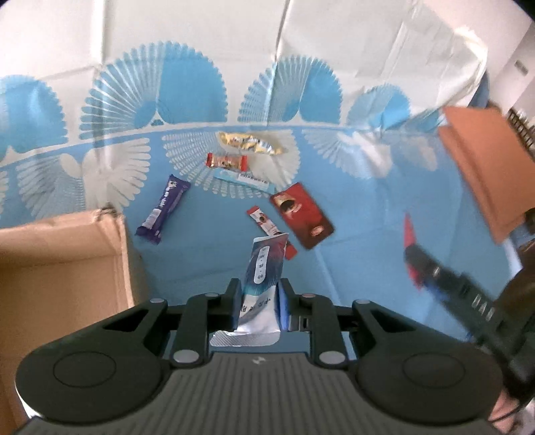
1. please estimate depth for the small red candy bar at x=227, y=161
Depth: 43.6 cm.
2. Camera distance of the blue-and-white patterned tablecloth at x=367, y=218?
Close to 47.2 cm.
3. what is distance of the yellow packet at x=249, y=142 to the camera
Its depth is about 45.9 cm.
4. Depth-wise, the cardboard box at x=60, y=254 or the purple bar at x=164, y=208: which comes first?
The closer one is the cardboard box.
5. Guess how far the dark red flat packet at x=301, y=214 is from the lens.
I'd say 43.2 cm.
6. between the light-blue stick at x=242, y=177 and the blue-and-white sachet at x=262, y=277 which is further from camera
the light-blue stick
